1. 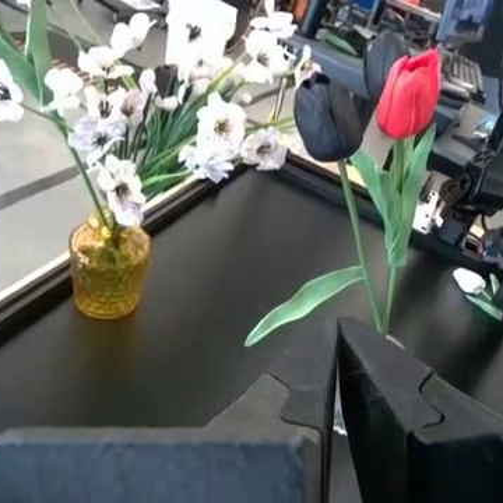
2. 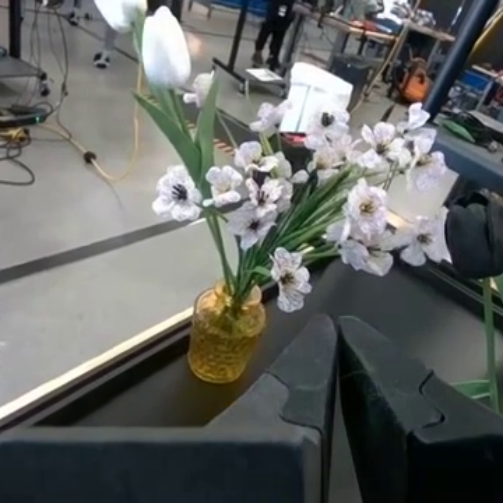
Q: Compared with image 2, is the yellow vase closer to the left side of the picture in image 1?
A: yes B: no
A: A
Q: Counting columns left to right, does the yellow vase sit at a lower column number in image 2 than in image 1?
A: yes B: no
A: B
